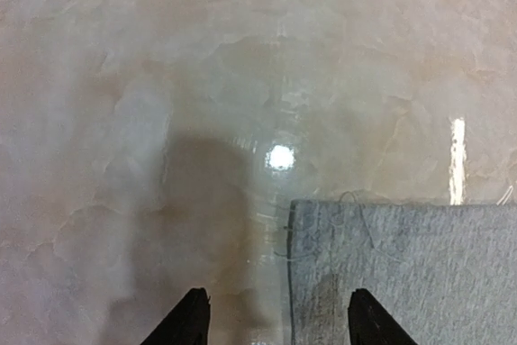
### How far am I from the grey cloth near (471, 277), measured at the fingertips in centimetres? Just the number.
10.1

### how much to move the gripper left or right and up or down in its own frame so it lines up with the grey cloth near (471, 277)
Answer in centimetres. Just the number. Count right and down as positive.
(9.6, 2.4)

